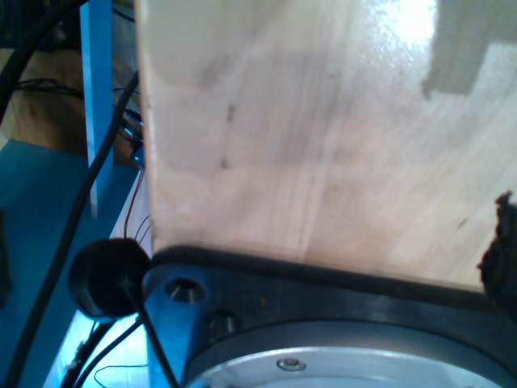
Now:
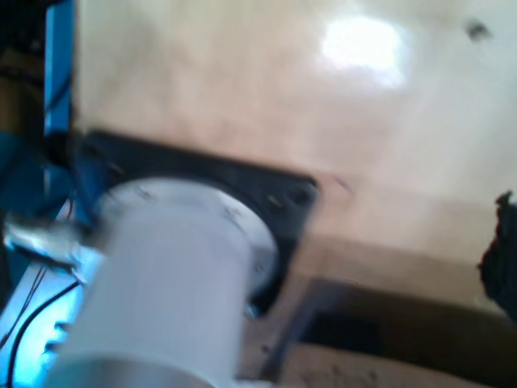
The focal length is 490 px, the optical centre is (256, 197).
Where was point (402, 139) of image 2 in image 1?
out of view
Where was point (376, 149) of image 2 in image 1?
out of view
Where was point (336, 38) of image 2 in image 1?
out of view
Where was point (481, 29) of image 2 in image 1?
out of view
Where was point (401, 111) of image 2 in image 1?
out of view
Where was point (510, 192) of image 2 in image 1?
out of view
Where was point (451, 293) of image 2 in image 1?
out of view
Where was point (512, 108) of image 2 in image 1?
out of view
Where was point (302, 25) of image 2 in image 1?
out of view
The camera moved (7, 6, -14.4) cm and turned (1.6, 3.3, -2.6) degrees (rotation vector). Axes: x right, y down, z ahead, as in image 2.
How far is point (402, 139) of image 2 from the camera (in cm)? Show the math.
In image 1: out of view, so can't triangulate
Depth by eye ≈ 27.5 cm
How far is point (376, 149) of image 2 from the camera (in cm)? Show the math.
In image 1: out of view, so can't triangulate
Depth by eye ≈ 28.1 cm
